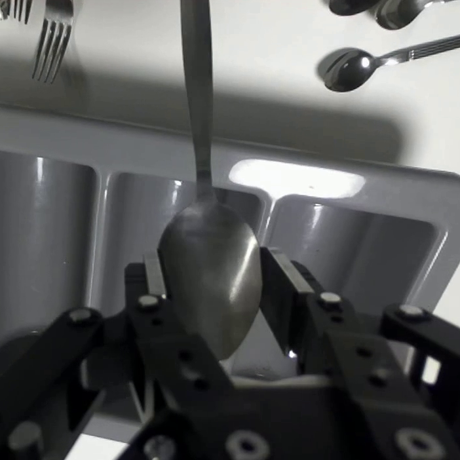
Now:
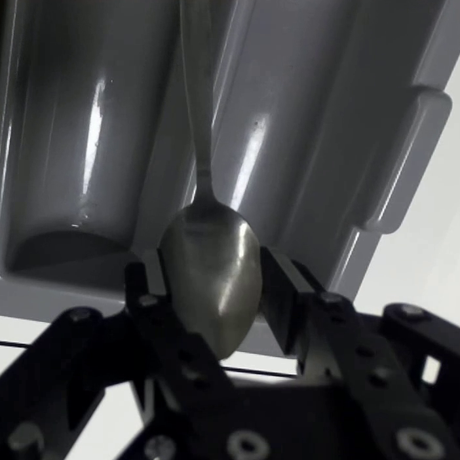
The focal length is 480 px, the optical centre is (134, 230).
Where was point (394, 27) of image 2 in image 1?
[402, 248]
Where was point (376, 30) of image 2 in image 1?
[390, 240]
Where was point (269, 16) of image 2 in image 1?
[300, 219]
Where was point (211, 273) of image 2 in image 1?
moved
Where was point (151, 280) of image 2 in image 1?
on the gripper
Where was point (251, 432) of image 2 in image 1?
on the gripper
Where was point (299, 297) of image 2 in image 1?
on the gripper
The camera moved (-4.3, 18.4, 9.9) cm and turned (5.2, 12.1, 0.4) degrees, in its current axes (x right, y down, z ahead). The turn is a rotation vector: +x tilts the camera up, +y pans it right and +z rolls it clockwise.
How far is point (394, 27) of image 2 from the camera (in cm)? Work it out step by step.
Same point in image 1: (402, 248)
Lens distortion: small
With the camera's turn undone = (402, 248) rotated by (-5.2, -12.1, -0.4) degrees = (283, 287)
Shift in y = 287 − 27 = 260 px
Pixels from centre = 287 − 230 = 57 px
Depth = (focal length × move down − pixels from centre × move ahead) ÷ shift = (480 × 18.4 − 57 × 9.9) ÷ 260 = (8832 − 564.3) ÷ 260 = 8267.7 ÷ 260 = 31.8 cm
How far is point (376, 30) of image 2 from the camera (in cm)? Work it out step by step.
Same point in image 1: (390, 240)
Lens distortion: small
With the camera's turn undone = (390, 240) rotated by (-5.2, -12.1, -0.4) degrees = (273, 280)
Shift in y = 280 − 30 = 250 px
Pixels from centre = 280 − 230 = 50 px
Depth = (focal length × move down − pixels from centre × move ahead) ÷ shift = (480 × 18.4 − 50 × 9.9) ÷ 250 = (8832 − 495) ÷ 250 = 8337 ÷ 250 = 33.3 cm
